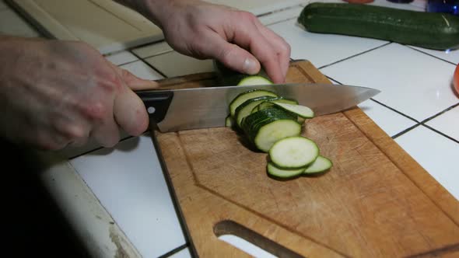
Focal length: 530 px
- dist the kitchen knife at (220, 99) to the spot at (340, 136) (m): 0.116
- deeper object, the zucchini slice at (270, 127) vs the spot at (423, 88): spot at (423, 88)
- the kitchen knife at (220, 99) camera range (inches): 19.6
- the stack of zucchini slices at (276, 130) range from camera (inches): 18.3
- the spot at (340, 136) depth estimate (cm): 49.1
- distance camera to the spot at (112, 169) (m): 0.482
